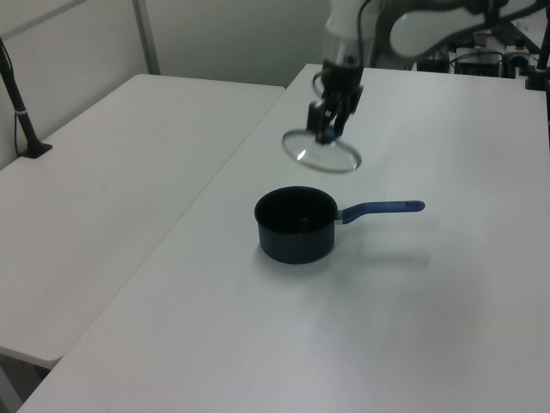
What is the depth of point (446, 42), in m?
0.79
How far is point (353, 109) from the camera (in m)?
1.05
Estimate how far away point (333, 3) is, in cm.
86.6
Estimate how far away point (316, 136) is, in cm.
102.7
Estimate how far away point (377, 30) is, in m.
0.80
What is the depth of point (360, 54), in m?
0.90
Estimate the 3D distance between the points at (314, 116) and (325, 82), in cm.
6.5
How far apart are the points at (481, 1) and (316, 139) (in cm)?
39.0
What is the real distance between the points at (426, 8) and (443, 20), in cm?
3.1
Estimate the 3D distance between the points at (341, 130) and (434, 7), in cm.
35.0
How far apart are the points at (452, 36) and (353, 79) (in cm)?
20.3
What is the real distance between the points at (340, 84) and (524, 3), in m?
0.32
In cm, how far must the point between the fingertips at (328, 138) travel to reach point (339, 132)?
2.9
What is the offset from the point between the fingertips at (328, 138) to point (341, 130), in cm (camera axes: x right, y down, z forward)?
2.7, -1.6, 0.5
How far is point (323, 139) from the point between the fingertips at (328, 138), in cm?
3.7
